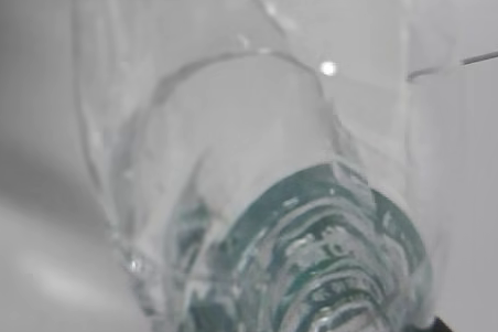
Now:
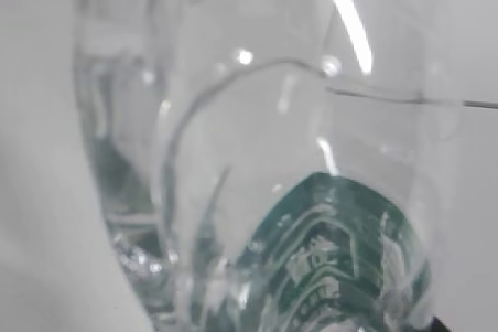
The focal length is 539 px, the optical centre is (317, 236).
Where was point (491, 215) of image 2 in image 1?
out of view
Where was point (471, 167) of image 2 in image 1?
out of view
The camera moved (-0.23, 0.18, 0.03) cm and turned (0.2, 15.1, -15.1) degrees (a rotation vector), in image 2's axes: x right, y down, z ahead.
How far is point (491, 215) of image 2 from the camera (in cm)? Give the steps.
Match in image 1: out of view, so can't triangulate
Depth by eye ≈ 46.0 cm
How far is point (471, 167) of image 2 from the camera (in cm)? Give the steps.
Match in image 1: out of view, so can't triangulate
Depth by eye ≈ 48.1 cm
